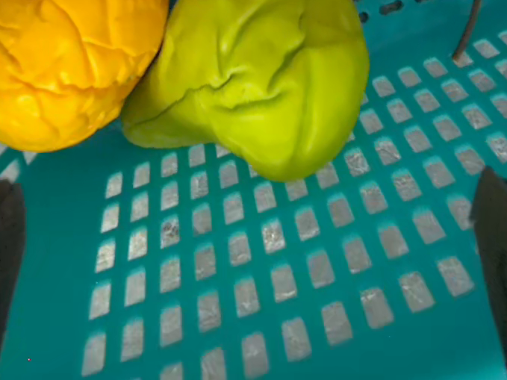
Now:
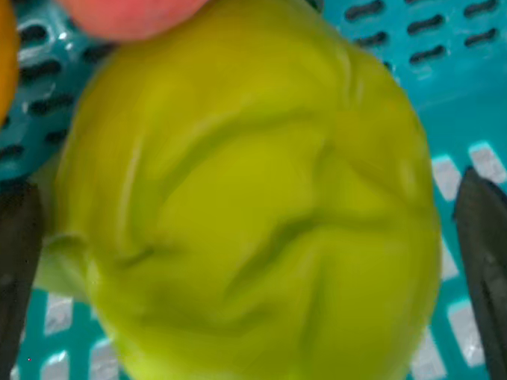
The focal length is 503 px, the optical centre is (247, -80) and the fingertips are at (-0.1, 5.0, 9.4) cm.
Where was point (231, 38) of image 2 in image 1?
out of view
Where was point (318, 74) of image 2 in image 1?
out of view
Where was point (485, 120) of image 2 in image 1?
[433, 47]
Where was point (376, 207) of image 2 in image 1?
[330, 35]
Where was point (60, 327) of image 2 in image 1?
[193, 164]
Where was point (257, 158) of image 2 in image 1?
[273, 23]
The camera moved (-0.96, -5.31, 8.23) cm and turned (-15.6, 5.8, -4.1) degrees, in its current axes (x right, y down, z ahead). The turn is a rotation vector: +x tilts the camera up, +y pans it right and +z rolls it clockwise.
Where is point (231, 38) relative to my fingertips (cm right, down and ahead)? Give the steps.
Same point in image 1: out of view, so can't triangulate
Estimated depth ~ 8.0 cm
Right of the camera ~ -0.3 cm
Down from the camera ~ 1.7 cm
Offset = (right, down, depth) - fingertips = (-0.3, 1.7, 8.0) - (-0.1, 5.0, 9.4) = (-0.2, -3.3, -1.4) cm
If I closed now, would that point be between the fingertips? no
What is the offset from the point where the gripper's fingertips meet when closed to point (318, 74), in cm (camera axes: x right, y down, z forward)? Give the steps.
Same point in image 1: out of view, so can't triangulate
Estimated depth ~ 8.0 cm
Right of the camera ~ 1.1 cm
Down from the camera ~ 2.3 cm
Offset = (right, down, depth) - fingertips = (1.1, 2.3, 8.0) - (-0.1, 5.0, 9.4) = (1.2, -2.7, -1.4) cm
If I closed now, would that point be between the fingertips? no
